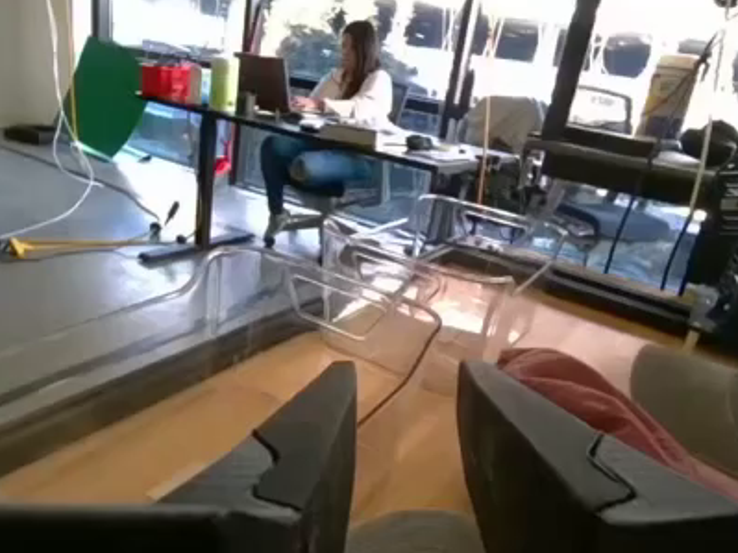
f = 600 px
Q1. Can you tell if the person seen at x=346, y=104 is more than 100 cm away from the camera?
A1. Yes

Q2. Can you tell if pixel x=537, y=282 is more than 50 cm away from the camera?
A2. Yes

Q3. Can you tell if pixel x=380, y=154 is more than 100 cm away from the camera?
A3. Yes

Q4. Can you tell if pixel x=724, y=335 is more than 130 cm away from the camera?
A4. No

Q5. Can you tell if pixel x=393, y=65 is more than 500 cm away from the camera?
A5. No

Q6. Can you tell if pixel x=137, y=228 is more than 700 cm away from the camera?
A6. No

